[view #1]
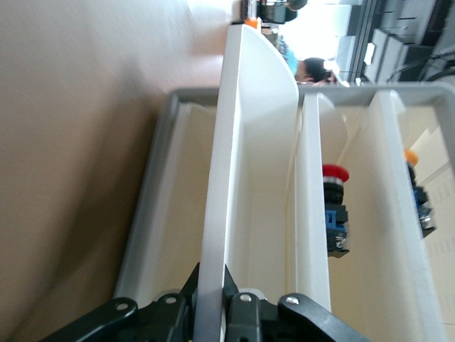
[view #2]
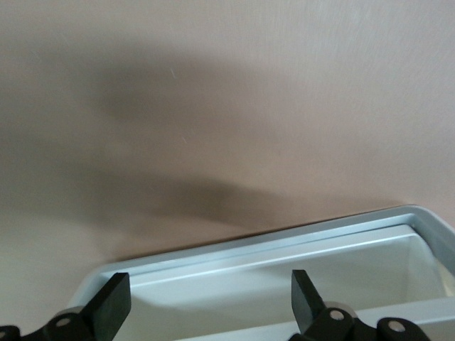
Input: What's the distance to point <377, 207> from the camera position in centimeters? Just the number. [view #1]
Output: 23.7
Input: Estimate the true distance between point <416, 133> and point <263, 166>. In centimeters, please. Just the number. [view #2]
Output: 10.6
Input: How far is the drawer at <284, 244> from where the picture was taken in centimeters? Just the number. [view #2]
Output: 21.2
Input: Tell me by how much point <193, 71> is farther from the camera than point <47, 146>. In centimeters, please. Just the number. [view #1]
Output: 24.3
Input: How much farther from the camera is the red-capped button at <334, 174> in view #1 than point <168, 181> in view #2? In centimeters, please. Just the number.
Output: 3.3
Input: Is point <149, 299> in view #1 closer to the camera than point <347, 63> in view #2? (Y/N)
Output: N
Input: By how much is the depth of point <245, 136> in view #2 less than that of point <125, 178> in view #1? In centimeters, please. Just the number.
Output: 2.9
